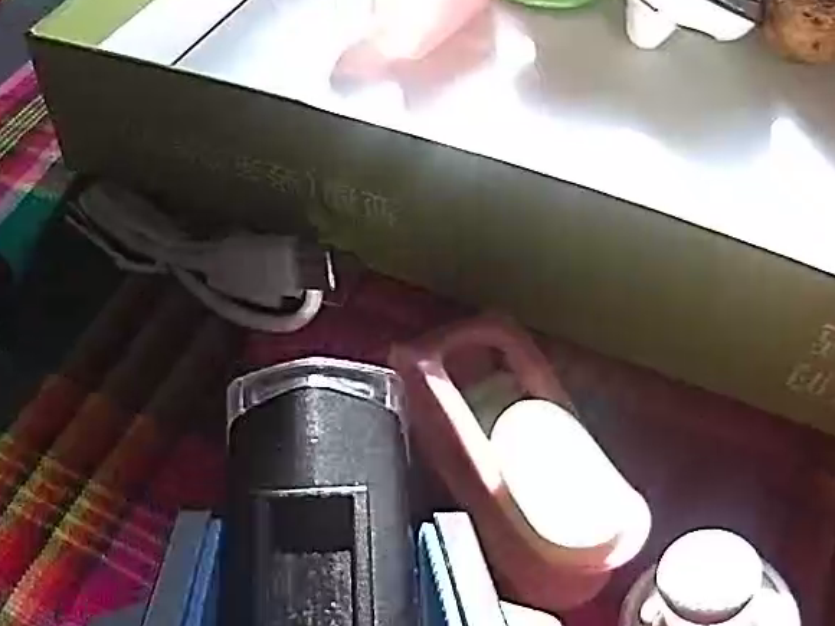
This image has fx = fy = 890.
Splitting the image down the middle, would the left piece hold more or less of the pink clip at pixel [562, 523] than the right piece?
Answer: less
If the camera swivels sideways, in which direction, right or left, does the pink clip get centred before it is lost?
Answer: right
